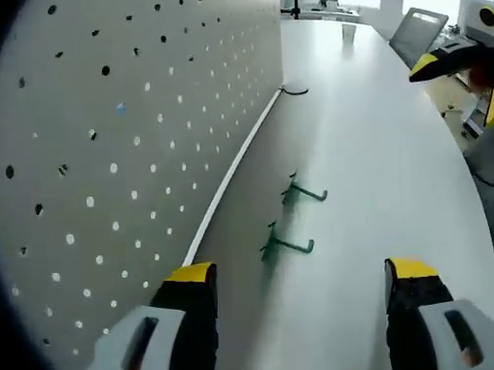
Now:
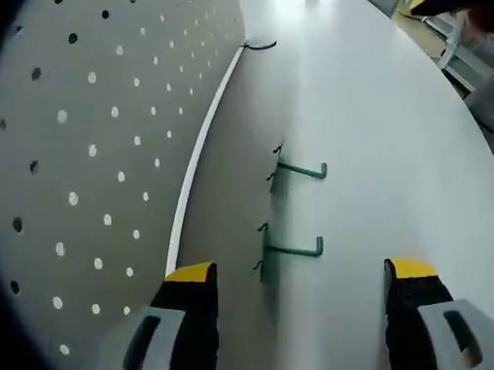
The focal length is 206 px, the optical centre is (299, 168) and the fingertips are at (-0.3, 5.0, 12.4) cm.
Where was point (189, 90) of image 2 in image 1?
[221, 116]
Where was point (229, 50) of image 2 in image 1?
[267, 92]
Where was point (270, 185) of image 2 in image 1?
[283, 198]
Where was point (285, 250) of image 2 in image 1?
[285, 243]
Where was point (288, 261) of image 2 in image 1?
[285, 252]
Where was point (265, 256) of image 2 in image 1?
[269, 245]
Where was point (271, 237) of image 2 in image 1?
[276, 233]
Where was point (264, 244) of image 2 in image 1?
[270, 236]
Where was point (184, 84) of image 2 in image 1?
[218, 110]
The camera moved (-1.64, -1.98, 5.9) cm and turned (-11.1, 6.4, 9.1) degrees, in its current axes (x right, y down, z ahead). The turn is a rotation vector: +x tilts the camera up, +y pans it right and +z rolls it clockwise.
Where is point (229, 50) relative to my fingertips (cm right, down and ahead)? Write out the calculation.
Same point in image 1: (267, 92)
Lens distortion: too large to triangulate
Estimated depth: about 24.0 cm
Right of the camera: about -9.7 cm
Down from the camera: about -16.5 cm
From the fingertips = (right, down, depth) - fingertips = (-9.7, -16.5, 24.0) - (-0.3, 5.0, 12.4) = (-9.4, -21.5, 11.6) cm
Is that point where the fingertips would close? no
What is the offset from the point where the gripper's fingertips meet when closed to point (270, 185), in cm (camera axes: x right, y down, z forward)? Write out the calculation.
Same point in image 1: (283, 198)
Lens distortion: small
With the camera's turn undone = (283, 198) rotated by (11.1, -6.4, -9.1) degrees = (262, 162)
Parallax in y = 162 - 185 = -23 px
Pixels from centre = 162 - 168 = -6 px
Depth = (focal length * move down - pixels from centre * move ahead) / parallax = (206 * (-1.98) - (-6) * 5.9) / (-23) = (-407.88 - (-35.4)) / (-23) = -372.48 / (-23) = 16.2 cm
Right of the camera = (x - centre x) * depth / focal length = (270 - 299) * 16.2 / 206 = -2.3 cm
Down from the camera = (y - centre y) * depth / focal length = (185 - 168) * 16.2 / 206 = 1.3 cm
From the fingertips = (right, down, depth) - fingertips = (-2.3, 1.3, 16.2) - (-0.3, 5.0, 12.4) = (-2.0, -3.7, 3.8) cm
Is that point where the fingertips would close? no
